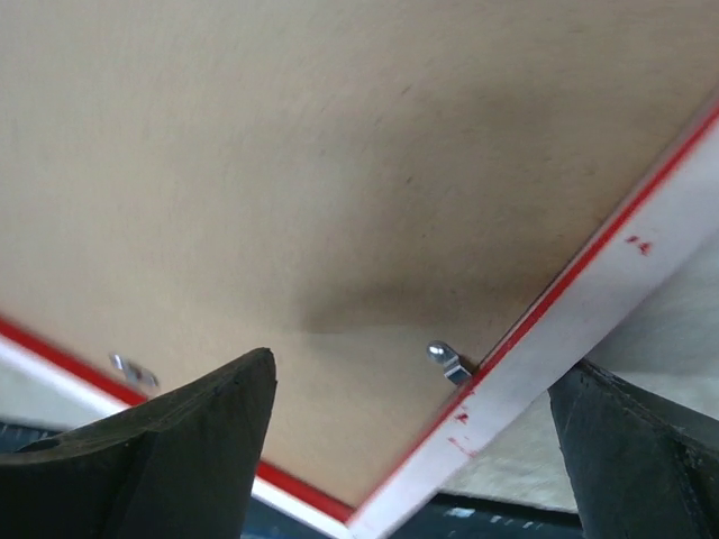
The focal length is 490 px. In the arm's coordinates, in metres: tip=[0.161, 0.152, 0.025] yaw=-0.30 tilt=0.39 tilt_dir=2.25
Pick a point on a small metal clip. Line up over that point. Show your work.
Small metal clip: at (440, 354)
Where the gripper would land: (422, 336)
Offset right in the image ≈ 0.006 m
Offset up in the image ≈ -0.006 m
Image right, in the arm's axes = (cos(yaw), sin(yaw)) = (cos(-0.30), sin(-0.30)) = (0.955, -0.296)
Image up, in the arm's axes = (-sin(yaw), cos(yaw)) = (0.296, 0.955)
Move = offset right · image right + offset up · image up = 0.006 · (0.955, -0.296) + (-0.006) · (0.296, 0.955) = (0.004, -0.008) m
Target = tip + move = (0.161, 0.152) + (0.004, -0.008) = (0.165, 0.144) m
Length of the move = √(0.004² + (-0.008)²) = 0.009 m
Lined up before moving (within 0.02 m)? 0.009 < 0.02, so yes
